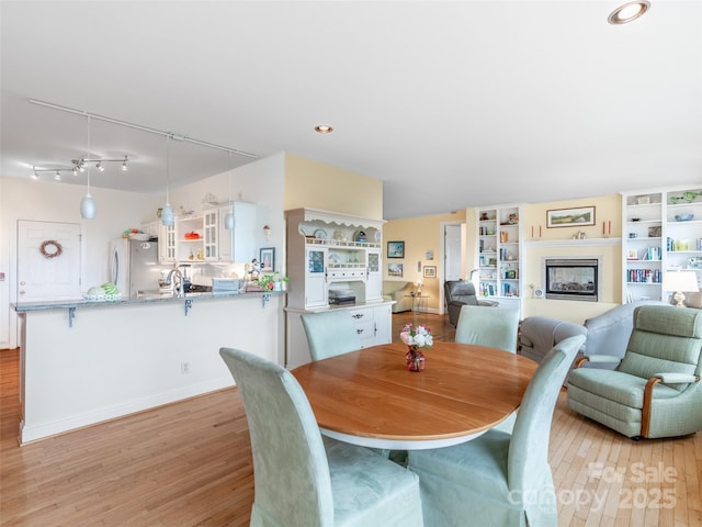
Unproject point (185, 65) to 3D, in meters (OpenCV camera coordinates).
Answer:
(-1.06, -1.27, 2.28)

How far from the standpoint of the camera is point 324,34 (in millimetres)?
1964

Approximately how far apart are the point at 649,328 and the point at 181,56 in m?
4.11

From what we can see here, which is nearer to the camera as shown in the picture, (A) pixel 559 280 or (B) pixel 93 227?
(B) pixel 93 227

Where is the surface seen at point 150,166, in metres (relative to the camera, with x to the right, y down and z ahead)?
(-2.67, -1.29, 4.71)

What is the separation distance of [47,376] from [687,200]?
8744 mm

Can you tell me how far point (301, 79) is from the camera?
245 cm

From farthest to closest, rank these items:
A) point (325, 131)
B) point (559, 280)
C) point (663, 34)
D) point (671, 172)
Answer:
point (559, 280) → point (671, 172) → point (325, 131) → point (663, 34)

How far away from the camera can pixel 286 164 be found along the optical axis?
405 cm

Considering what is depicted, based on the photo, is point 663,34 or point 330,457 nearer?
point 330,457

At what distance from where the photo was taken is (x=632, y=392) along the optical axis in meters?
2.62

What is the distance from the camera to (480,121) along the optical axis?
316cm

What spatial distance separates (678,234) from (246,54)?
24.0ft

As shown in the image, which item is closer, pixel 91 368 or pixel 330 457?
pixel 330 457

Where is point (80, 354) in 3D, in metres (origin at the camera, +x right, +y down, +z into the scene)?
(-2.22, 0.74, 2.91)

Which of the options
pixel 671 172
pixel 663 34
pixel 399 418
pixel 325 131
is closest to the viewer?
pixel 399 418

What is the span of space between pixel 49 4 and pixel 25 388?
2.59m

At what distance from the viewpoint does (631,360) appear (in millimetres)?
3061

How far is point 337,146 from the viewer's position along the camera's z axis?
3816 mm

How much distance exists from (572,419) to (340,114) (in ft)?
10.8

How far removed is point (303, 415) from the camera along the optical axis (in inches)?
44.1

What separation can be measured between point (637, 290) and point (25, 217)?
10154mm

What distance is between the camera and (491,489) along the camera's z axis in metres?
1.44
